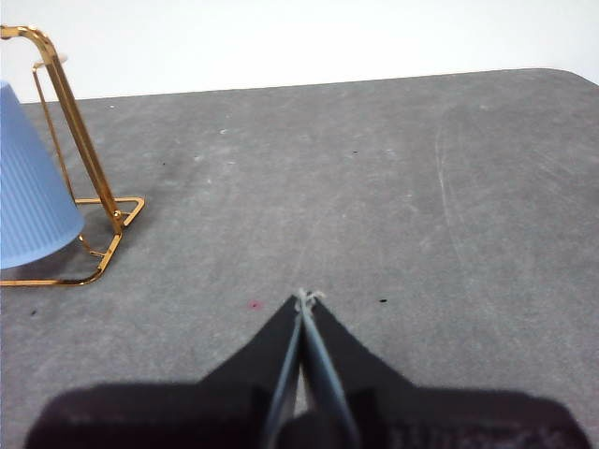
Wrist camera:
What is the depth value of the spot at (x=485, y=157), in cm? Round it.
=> Approx. 45 cm
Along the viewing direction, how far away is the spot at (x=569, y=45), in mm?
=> Approx. 683 mm
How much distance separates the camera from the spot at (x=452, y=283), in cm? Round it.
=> Approx. 30 cm
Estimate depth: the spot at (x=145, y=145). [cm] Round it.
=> Approx. 54 cm
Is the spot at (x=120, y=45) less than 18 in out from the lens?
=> Nope
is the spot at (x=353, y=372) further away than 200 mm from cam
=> Nope
